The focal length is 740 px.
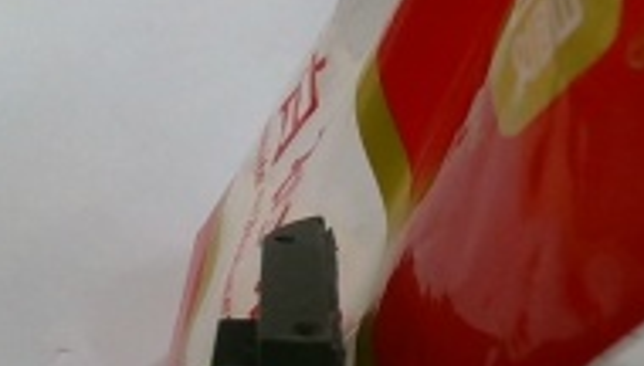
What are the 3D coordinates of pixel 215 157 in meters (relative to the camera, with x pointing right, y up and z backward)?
(-0.039, 0.009, -0.271)

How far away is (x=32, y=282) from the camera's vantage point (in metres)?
0.22

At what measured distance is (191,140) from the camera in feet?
0.89

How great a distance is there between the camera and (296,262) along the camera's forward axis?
0.318 feet

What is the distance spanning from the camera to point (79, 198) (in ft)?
0.80

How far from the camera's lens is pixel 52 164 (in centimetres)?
24.8

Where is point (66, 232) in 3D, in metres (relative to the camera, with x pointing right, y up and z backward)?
(-0.083, -0.016, -0.234)

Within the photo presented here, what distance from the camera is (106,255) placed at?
0.23 metres

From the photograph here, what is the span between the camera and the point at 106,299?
22.3cm

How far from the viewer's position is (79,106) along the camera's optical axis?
267mm

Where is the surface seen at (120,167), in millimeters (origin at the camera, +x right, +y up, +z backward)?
(-70, 5, -256)

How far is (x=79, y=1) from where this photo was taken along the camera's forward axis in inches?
11.85
